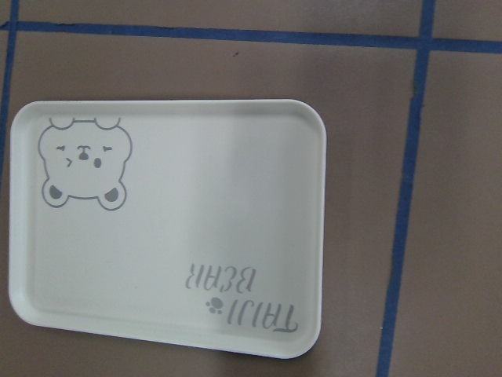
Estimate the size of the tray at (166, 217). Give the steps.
Actual span ≈ 31.0 cm
Opposite edges: (10, 222), (322, 229)
Apparent span = √((322 - 10)² + (229 - 222)²) = 312 px
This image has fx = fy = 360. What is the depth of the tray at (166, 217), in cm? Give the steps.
Depth = focal length · actual span / apparent span = 360 · 31.0 / 312 = 35.8 cm
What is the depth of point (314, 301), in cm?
31.6
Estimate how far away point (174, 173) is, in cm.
34.1
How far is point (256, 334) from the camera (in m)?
0.33
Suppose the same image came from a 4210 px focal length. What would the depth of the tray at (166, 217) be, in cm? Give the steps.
Depth = focal length · actual span / apparent span = 4210 · 31.0 / 312 = 418.3 cm
